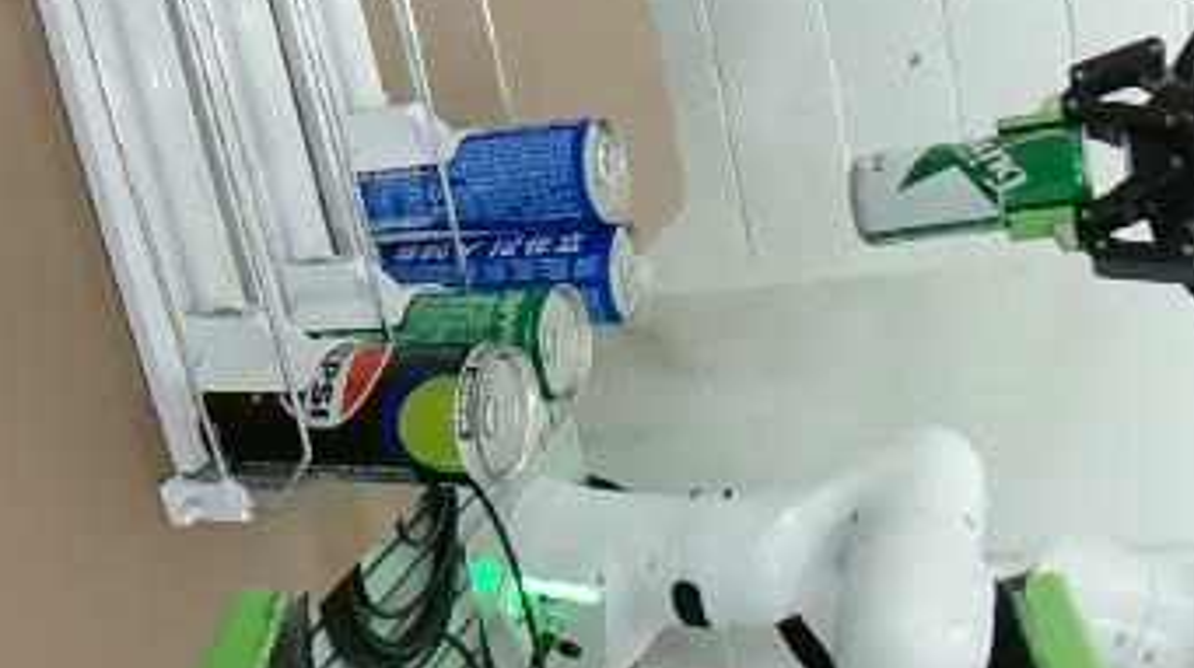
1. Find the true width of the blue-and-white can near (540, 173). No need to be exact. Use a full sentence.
The width across the blue-and-white can near (540, 173) works out to 5 cm.
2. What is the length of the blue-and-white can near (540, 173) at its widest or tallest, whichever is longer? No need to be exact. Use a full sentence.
End to end, the blue-and-white can near (540, 173) spans about 13 cm.
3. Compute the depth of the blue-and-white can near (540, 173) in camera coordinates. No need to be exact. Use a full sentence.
From where the picture was taken, the blue-and-white can near (540, 173) is about 58 cm away.
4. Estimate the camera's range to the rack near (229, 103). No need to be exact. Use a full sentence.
As far as I can tell, the rack near (229, 103) is 56 cm from the camera.
